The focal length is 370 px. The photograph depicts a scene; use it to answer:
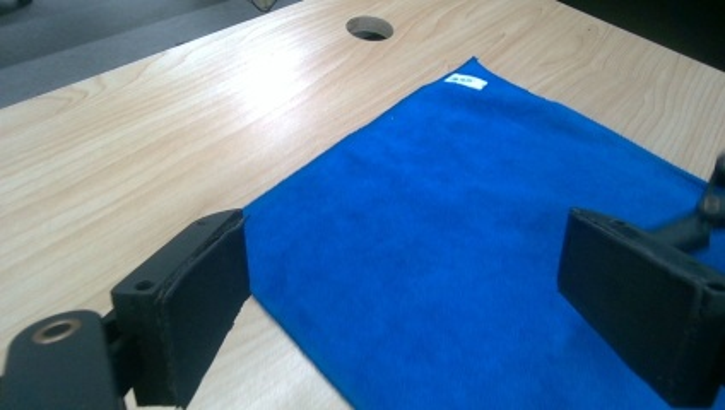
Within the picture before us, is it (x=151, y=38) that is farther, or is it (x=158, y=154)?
(x=151, y=38)

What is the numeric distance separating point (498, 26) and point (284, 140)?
0.970 feet

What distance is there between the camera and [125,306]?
0.06 metres

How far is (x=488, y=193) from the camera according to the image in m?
0.26

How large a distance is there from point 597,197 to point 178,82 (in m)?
0.34

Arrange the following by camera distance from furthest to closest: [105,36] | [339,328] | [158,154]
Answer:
[105,36] → [158,154] → [339,328]

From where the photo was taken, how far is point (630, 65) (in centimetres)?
39.4

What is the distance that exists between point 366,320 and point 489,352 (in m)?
0.07

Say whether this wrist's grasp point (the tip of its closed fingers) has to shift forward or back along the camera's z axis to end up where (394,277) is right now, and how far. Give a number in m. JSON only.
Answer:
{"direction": "forward", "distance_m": 0.102}

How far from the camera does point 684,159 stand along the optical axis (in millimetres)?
309

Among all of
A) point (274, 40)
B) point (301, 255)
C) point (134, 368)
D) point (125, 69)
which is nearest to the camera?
point (134, 368)

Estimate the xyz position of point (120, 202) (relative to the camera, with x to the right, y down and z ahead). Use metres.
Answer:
(-0.150, -0.002, 0.228)

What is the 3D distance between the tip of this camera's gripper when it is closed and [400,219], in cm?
12.7

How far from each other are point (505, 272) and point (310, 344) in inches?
4.80

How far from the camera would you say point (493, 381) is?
0.19 m

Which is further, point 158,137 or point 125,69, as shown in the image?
point 125,69

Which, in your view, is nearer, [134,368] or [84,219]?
[134,368]

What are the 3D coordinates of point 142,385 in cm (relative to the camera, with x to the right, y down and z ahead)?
(-3.9, 3.2, 6.5)

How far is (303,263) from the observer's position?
0.704ft

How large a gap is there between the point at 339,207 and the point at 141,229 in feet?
0.39

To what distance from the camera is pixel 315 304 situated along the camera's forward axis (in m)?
0.20

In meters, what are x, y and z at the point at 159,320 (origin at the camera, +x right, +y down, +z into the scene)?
(-0.034, 0.019, 0.061)

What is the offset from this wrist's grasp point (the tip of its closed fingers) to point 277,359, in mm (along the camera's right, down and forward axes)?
(-52, 69, 70)

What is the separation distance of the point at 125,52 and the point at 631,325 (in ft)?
5.07

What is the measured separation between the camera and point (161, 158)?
25.2cm

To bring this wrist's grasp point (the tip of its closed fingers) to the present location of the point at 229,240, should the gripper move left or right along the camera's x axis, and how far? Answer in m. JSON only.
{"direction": "left", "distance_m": 0.040}

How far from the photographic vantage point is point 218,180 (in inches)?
9.69
